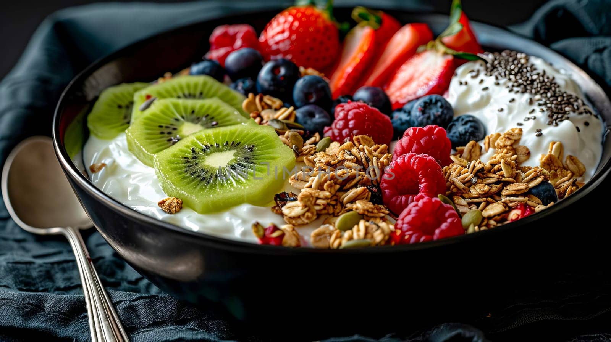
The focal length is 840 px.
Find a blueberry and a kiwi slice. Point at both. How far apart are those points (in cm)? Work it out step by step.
Blueberry: at (278, 79), depth ~ 29.7 cm
Kiwi slice: at (225, 167), depth ~ 25.9 cm
Difference across the image ~ 3.5 cm
Depth difference = 29.7 - 25.9 = 3.8 cm
Straight-line distance = sqrt(difference across the image**2 + depth difference**2) = sqrt(3.5**2 + 3.8**2) = 5.2 cm
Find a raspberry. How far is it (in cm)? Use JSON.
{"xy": [359, 123], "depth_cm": 27.4}
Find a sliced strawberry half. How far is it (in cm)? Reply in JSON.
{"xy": [397, 53], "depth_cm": 32.3}
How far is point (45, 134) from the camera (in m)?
0.329
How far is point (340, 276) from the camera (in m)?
0.222
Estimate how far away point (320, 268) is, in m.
0.221
